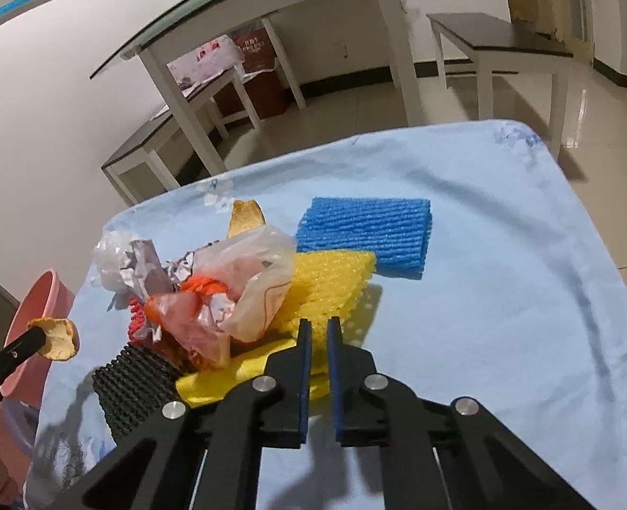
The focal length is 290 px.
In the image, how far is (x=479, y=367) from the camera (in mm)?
117

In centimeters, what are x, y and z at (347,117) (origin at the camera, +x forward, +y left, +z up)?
(138.3, -17.2, 70.8)

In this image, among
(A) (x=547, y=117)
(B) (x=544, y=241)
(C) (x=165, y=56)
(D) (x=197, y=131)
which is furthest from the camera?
(A) (x=547, y=117)

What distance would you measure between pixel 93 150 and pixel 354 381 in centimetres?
133.1

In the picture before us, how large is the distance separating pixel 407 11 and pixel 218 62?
110.0 centimetres

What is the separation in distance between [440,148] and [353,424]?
216 millimetres

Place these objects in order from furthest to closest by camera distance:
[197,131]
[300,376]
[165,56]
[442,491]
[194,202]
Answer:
[197,131], [165,56], [194,202], [300,376], [442,491]

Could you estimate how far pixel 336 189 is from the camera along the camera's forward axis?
9.24 inches

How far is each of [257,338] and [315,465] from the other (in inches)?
2.79

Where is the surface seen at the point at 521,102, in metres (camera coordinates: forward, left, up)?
(1.065, -1.064, 0.787)

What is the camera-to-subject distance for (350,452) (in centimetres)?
11.4

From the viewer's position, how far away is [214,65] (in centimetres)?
126.2

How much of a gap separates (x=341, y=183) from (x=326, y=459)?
20.0 centimetres

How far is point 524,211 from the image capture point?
153 millimetres

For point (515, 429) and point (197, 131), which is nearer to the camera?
point (515, 429)

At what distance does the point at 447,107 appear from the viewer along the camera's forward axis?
1180 millimetres

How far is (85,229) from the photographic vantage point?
88.6cm

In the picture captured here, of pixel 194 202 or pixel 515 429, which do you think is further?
pixel 194 202

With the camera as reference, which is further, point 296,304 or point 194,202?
point 194,202

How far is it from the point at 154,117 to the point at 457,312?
1.435 m

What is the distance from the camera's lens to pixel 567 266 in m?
0.121

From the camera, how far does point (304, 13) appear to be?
4.163ft

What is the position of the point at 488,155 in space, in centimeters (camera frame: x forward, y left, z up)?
(19.1, -13.7, 7.9)
